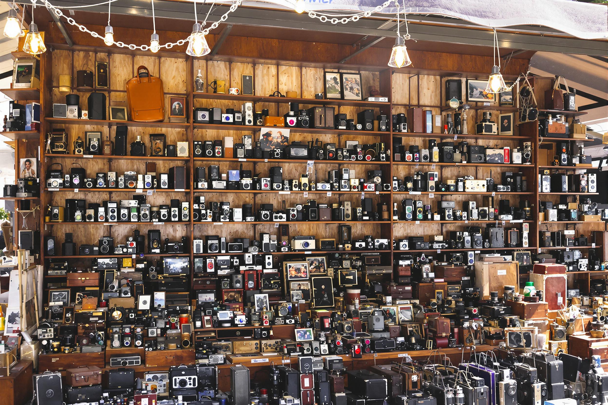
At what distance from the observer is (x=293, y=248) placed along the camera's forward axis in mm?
6664

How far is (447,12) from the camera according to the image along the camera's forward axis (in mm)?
3273

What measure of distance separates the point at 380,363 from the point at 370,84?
3.71 metres

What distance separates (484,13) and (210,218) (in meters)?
4.00

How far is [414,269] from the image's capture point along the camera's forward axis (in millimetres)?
7105

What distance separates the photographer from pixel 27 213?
5.89m

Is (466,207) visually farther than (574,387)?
Yes

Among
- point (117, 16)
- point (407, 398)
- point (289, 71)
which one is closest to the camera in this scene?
point (407, 398)

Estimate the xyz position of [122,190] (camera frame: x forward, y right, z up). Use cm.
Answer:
(618, -208, 14)

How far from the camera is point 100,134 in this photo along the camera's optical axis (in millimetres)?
6238

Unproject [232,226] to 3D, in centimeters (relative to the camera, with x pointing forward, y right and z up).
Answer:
(683, -91, -31)

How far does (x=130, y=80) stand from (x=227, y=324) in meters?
2.95

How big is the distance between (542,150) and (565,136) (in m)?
0.38

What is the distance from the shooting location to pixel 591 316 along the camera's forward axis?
6332 mm

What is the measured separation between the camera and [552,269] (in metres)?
6.55

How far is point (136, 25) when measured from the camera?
6316 mm

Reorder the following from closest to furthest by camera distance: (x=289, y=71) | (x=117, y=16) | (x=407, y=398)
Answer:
(x=407, y=398), (x=117, y=16), (x=289, y=71)

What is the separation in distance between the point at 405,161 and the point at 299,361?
10.5 ft

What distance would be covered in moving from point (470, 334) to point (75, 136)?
5.07 meters

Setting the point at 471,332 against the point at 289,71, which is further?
the point at 289,71

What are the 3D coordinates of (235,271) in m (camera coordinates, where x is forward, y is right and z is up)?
(6.51, -0.83, -0.83)

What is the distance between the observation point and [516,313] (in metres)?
6.18
